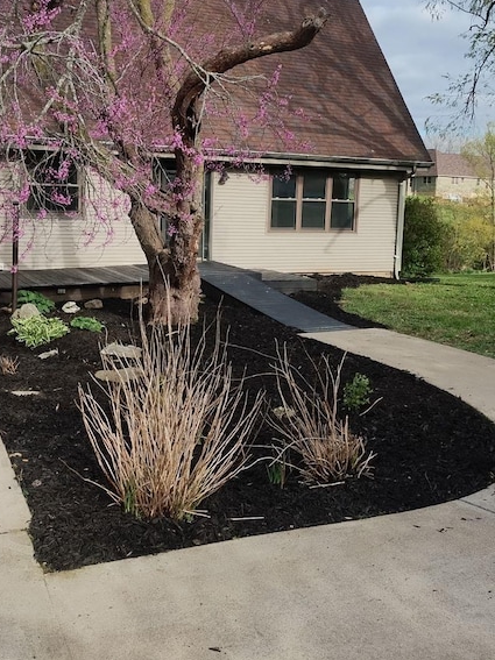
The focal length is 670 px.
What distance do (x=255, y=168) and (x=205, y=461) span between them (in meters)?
9.81

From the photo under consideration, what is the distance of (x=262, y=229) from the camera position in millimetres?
14300

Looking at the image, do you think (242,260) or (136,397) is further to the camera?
(242,260)

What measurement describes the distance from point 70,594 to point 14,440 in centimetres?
208

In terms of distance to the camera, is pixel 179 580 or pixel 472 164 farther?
pixel 472 164

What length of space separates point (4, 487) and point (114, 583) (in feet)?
4.30

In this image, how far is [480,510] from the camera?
12.6 ft

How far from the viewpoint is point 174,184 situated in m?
7.99

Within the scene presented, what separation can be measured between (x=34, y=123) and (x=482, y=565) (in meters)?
4.05

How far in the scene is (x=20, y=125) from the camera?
4756mm

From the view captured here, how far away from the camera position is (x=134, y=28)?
9.50 m

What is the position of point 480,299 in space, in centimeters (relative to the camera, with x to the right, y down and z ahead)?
(428, -57, 1228)

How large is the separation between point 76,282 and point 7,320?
1.74 metres

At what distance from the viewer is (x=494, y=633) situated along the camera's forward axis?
269 centimetres

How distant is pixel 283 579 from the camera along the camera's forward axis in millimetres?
3075

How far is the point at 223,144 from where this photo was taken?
41.1 feet

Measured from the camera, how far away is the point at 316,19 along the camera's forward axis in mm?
5726

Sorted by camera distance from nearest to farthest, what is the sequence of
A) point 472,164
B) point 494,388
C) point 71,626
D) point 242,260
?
1. point 71,626
2. point 494,388
3. point 242,260
4. point 472,164

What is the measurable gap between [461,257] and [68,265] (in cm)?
1569

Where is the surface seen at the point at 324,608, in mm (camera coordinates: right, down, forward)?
(320, 1156, 2845)

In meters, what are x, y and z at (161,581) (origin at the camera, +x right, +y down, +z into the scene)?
(-0.38, 1.12, 3.03)

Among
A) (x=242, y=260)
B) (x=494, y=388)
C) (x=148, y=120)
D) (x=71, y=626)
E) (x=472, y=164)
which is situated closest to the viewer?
(x=71, y=626)
